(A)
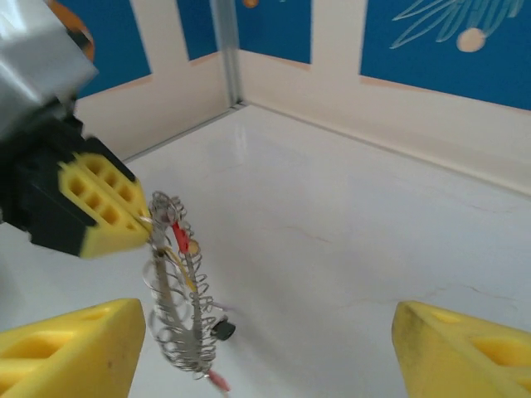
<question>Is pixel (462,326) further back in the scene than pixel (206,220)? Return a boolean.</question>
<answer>False</answer>
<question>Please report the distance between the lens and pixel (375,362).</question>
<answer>About 0.352m.</answer>
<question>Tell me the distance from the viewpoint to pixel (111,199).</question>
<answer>About 0.197m.</answer>
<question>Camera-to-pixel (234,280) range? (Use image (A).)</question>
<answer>About 0.451m.</answer>
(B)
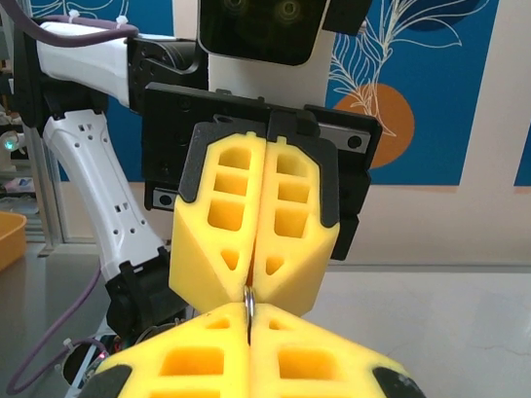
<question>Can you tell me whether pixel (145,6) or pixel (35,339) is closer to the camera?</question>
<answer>Pixel (35,339).</answer>
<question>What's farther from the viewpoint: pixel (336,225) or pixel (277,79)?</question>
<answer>Pixel (277,79).</answer>
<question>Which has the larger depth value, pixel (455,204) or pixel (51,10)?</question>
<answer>Pixel (455,204).</answer>
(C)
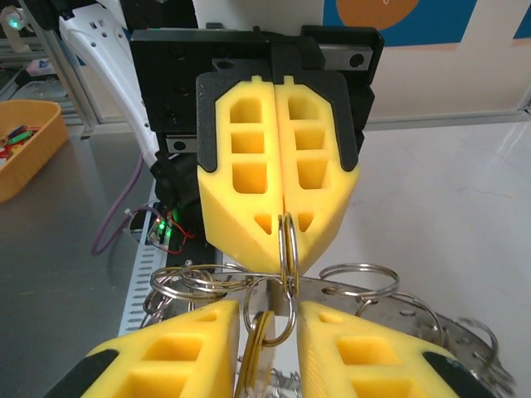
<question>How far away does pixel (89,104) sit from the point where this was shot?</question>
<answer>About 0.694m.</answer>
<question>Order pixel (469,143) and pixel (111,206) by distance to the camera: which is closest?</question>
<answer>Pixel (111,206).</answer>
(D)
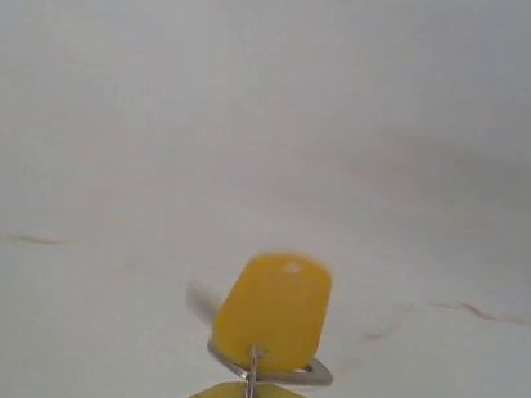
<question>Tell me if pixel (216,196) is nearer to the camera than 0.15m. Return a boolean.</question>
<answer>False</answer>
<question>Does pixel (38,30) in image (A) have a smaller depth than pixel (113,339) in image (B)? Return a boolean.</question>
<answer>True</answer>
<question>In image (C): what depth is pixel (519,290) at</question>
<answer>About 0.431m.</answer>
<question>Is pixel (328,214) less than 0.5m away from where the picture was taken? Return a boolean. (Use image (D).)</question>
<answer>True</answer>
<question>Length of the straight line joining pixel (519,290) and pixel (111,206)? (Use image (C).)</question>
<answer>About 0.623m.</answer>
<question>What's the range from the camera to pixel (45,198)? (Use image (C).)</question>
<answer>About 0.571m.</answer>
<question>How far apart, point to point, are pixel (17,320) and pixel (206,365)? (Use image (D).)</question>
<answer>About 0.098m.</answer>
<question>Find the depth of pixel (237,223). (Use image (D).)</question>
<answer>About 0.230m.</answer>
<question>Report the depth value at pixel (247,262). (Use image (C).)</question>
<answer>About 0.101m.</answer>
